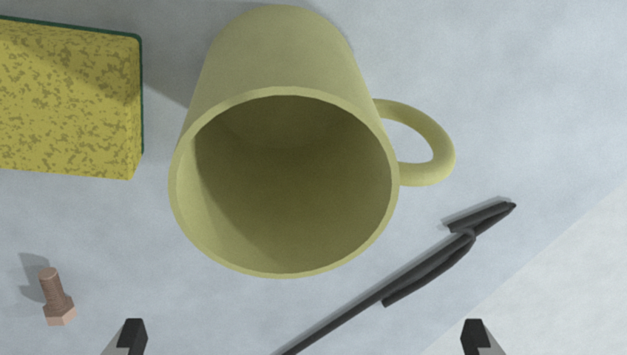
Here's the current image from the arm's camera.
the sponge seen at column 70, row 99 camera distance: 23.9 cm
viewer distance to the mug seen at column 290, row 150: 29.0 cm
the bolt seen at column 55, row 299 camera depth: 33.0 cm
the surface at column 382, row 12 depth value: 25.8 cm
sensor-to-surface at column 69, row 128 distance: 24.7 cm
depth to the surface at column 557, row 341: 141.4 cm
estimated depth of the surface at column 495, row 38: 26.9 cm
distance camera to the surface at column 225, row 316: 37.1 cm
